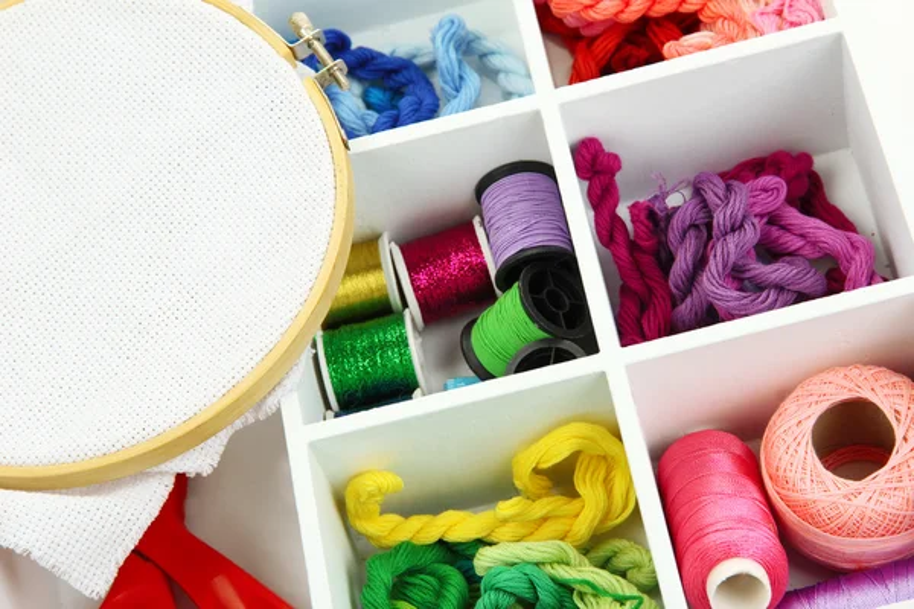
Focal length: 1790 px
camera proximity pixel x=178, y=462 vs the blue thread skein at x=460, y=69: pixel x=178, y=462
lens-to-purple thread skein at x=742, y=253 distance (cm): 61.4
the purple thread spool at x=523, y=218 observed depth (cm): 62.7
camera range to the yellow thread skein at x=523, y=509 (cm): 60.8
